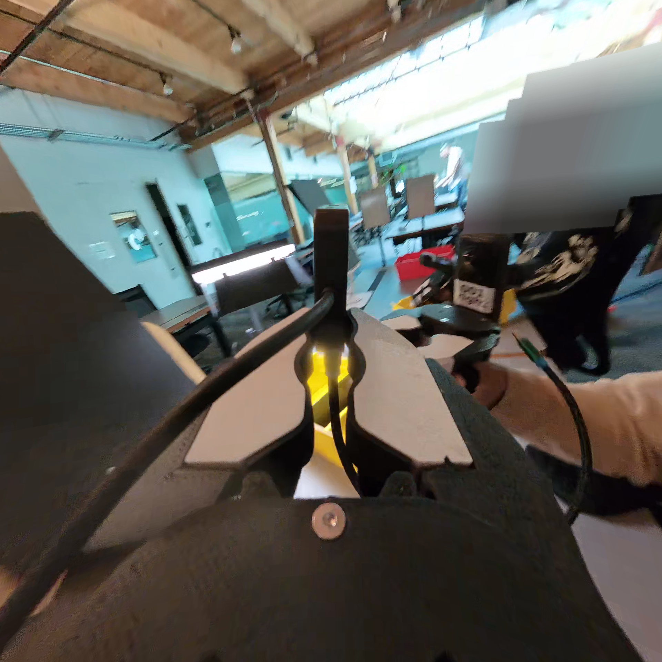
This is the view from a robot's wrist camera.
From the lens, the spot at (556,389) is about 324 mm away.
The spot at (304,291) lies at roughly 4600 mm from the camera.
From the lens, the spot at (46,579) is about 49 mm away.
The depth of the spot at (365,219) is 2541 mm.
